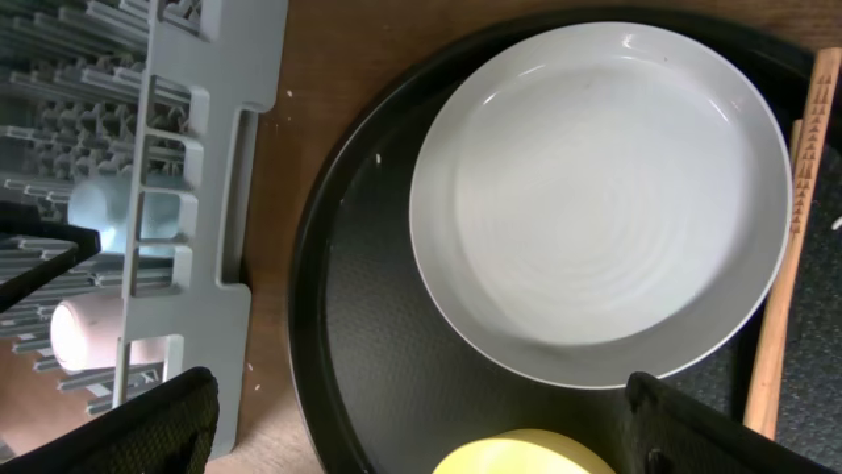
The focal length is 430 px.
the yellow bowl near column 530, row 448 offset from fingertips: 5.6 cm to the right, 11.1 cm down, 7.6 cm forward.
the pale plate near column 600, row 203 camera depth: 23.1 cm.
the pale plate near column 600, row 203 left or right of hand: Right.
